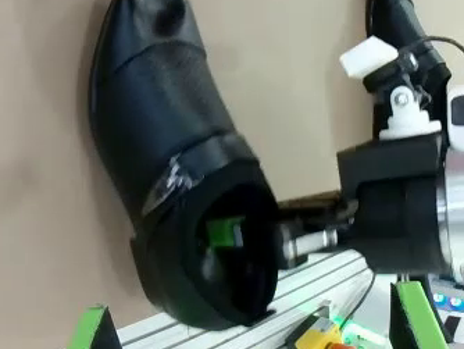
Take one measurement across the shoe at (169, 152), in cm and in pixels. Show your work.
Actual span ≈ 9.3 cm
Endpoints: (109, 173), (235, 131)
Apparent span = √((235 - 109)² + (173 - 131)²) = 133 px
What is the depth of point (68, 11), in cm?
34.2
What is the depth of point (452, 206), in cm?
27.6
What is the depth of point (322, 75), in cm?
56.5
